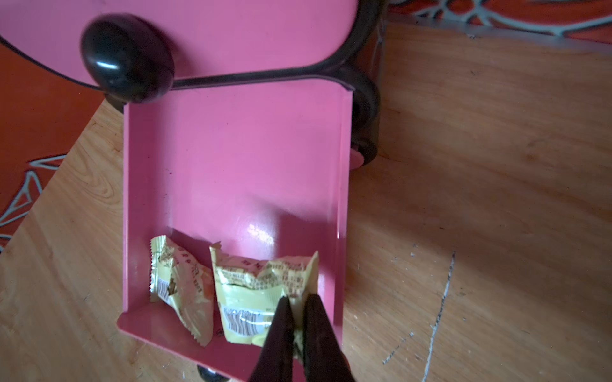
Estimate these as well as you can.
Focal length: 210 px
Query: Check whether the width of the black knob at pixel (126, 56) is under 6 centimetres. Yes or no?
Result: yes
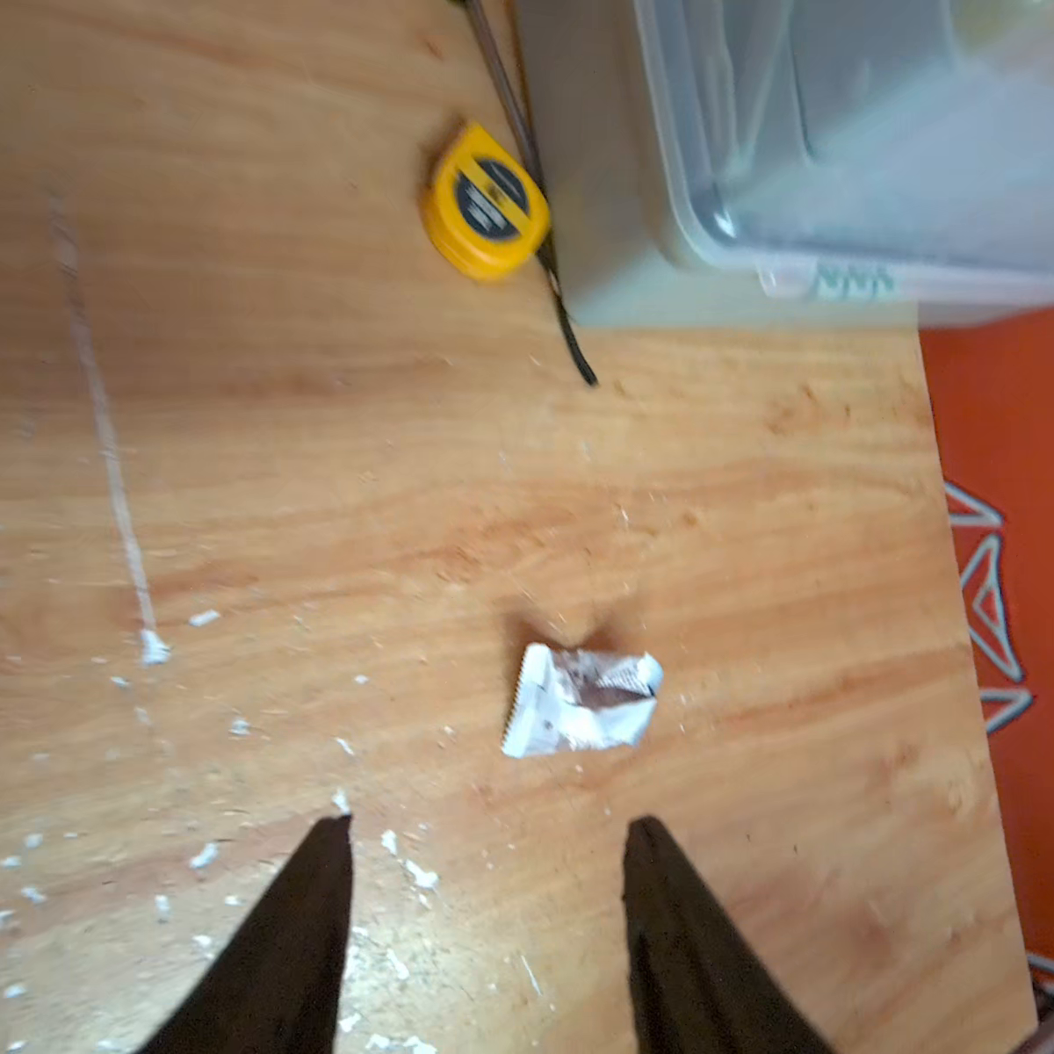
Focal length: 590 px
Query: Check whether the width of the white packet at pixel (585, 704) is under 7.3 centimetres. Yes or no?
Result: yes
